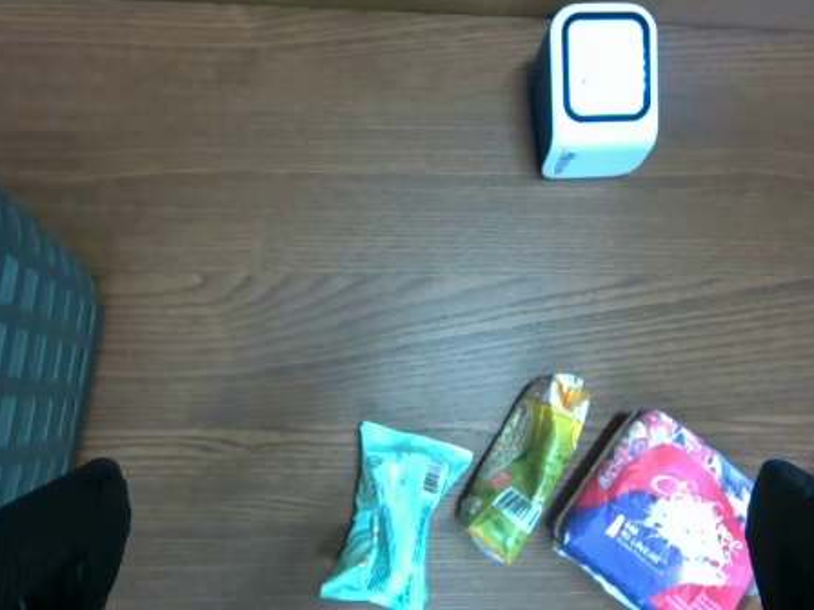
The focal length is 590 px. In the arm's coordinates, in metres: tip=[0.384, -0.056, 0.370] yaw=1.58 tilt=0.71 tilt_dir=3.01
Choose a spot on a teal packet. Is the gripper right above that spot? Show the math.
Teal packet: pixel (415, 465)
Going straight down, the gripper lands at: (369, 447)
Error right in the picture: about 0.034 m
Error up in the picture: about -0.012 m
Picture right, in the arm's axes = (cos(yaw), sin(yaw)) = (cos(1.58), sin(1.58)) = (-0.009, 1.000)
Picture up, in the arm's axes = (-sin(yaw), cos(yaw)) = (-1.000, -0.009)
Move = error right * picture right + error up * picture up = 0.034 * (-0.009, 1.000) + (-0.012) * (-1.000, -0.009) = (0.012, 0.034) m
Target = tip + move = (0.384, -0.056) + (0.012, 0.034) = (0.396, -0.022) m
Distance to move = sqrt(0.012^2 + 0.034^2) = 0.036 m
Lined up (within 0.02 m)? 0.036 >= 0.02, so no
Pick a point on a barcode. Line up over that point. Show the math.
Barcode: pixel (511, 501)
Going straight down, the gripper lands at: (369, 447)
Error right in the picture: about 0.098 m
Error up in the picture: about -0.035 m
Picture right, in the arm's axes = (cos(yaw), sin(yaw)) = (cos(1.58), sin(1.58)) = (-0.009, 1.000)
Picture up, in the arm's axes = (-sin(yaw), cos(yaw)) = (-1.000, -0.009)
Move = error right * picture right + error up * picture up = 0.098 * (-0.009, 1.000) + (-0.035) * (-1.000, -0.009) = (0.034, 0.098) m
Target = tip + move = (0.384, -0.056) + (0.034, 0.098) = (0.418, 0.042) m
Distance to move = sqrt(0.034^2 + 0.098^2) = 0.104 m
Lined up before moving (within 0.02 m)? 0.104 >= 0.02, so no
